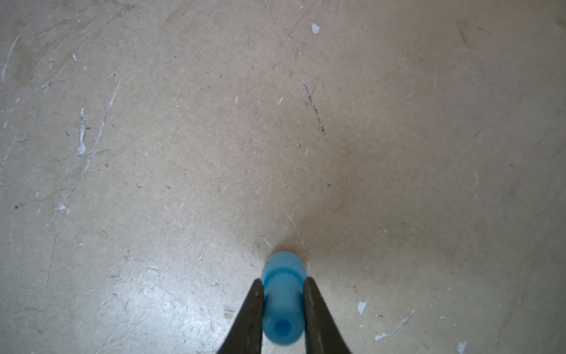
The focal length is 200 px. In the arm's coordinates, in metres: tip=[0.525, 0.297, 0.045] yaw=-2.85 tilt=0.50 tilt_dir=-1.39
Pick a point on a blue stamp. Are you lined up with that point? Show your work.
Blue stamp: at (283, 303)
Spot straight below the gripper: (282, 289)
Gap right in the picture ≈ -0.001 m
Gap up in the picture ≈ 0.001 m
Picture right, in the arm's axes = (cos(yaw), sin(yaw)) = (cos(-2.85), sin(-2.85)) = (-0.958, -0.287)
Picture up, in the arm's axes = (-sin(yaw), cos(yaw)) = (0.287, -0.958)
Move = gap right · picture right + gap up · picture up = -0.001 · (-0.958, -0.287) + 0.001 · (0.287, -0.958) = (0.001, -0.001) m
New position = tip + move = (0.525, 0.297) + (0.001, -0.001) = (0.526, 0.296) m
Distance to move = √(0.001² + (-0.001)²) = 0.001 m
Lined up (within 0.02 m)? 0.001 < 0.02, so yes
